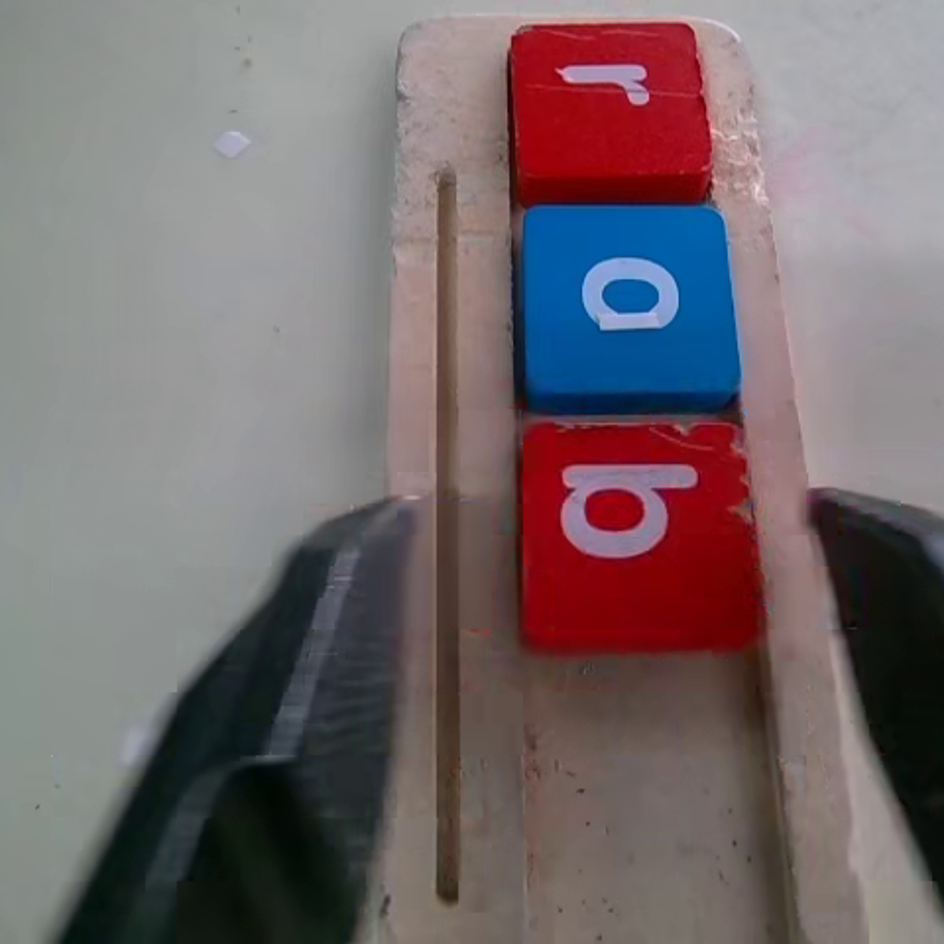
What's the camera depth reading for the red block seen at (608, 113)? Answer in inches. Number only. 5
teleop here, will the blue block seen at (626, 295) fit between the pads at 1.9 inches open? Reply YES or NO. YES
